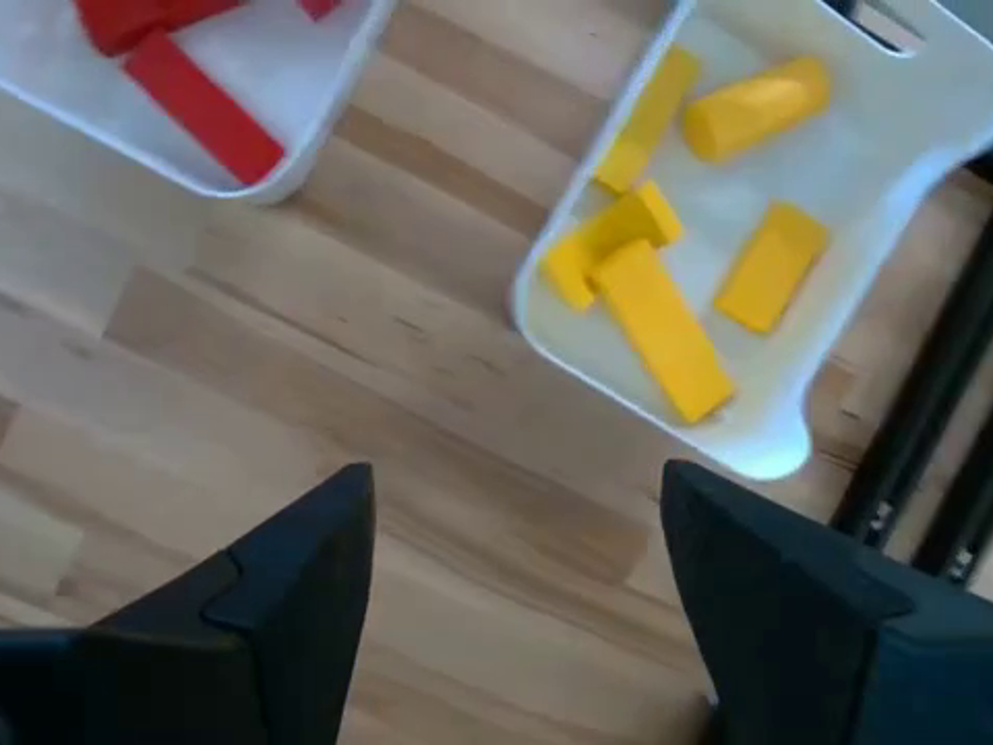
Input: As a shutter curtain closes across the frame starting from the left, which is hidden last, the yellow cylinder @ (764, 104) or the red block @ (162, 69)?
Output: the yellow cylinder
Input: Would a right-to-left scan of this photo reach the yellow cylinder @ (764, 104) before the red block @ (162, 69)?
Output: yes
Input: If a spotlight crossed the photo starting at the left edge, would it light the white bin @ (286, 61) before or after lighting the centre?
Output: before
